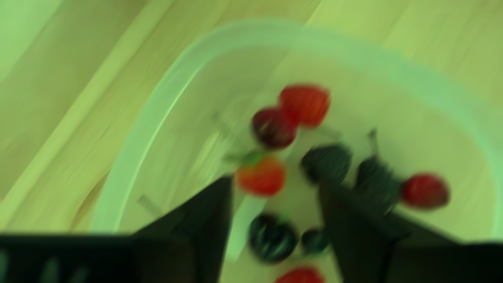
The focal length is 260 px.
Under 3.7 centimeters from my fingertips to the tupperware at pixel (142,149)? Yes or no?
no
